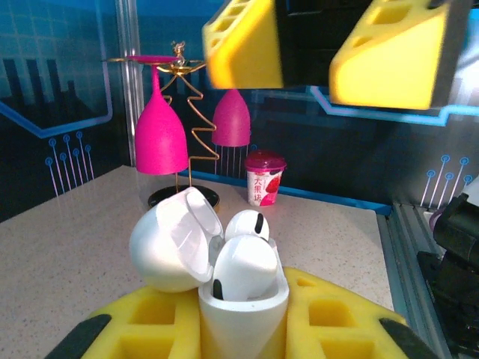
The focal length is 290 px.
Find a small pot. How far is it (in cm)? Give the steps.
Location: (264, 178)
Opposite edges: (265, 150), (265, 206)
Size in the image = 206 - 150 = 56 px
Physical size ≈ 12.6 cm
Depth = focal length * physical size / size in the image = 290 * 12.6 / 56 = 65.2 cm
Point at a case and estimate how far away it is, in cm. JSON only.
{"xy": [243, 303], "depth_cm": 6.0}
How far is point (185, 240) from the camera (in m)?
0.066
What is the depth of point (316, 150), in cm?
73.2
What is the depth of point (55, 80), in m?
0.626
